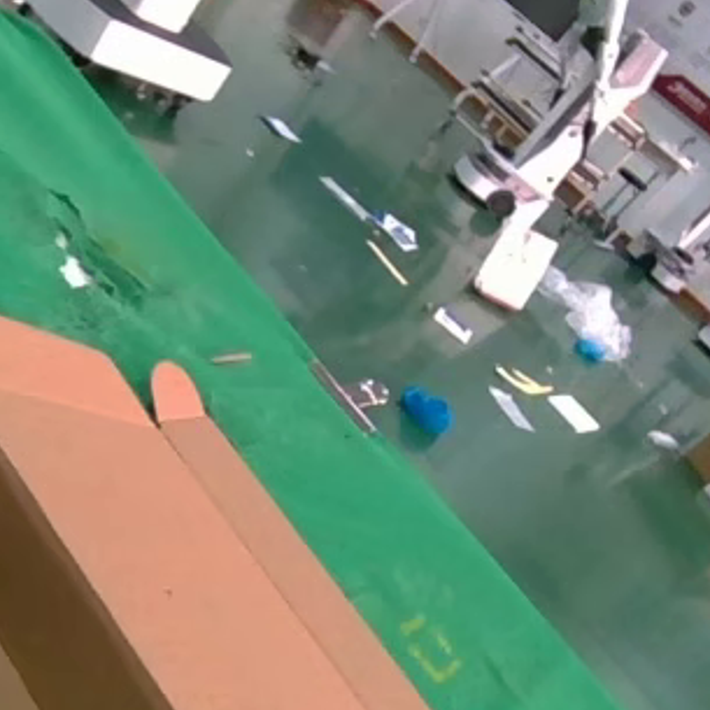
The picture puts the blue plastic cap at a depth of 260 cm.
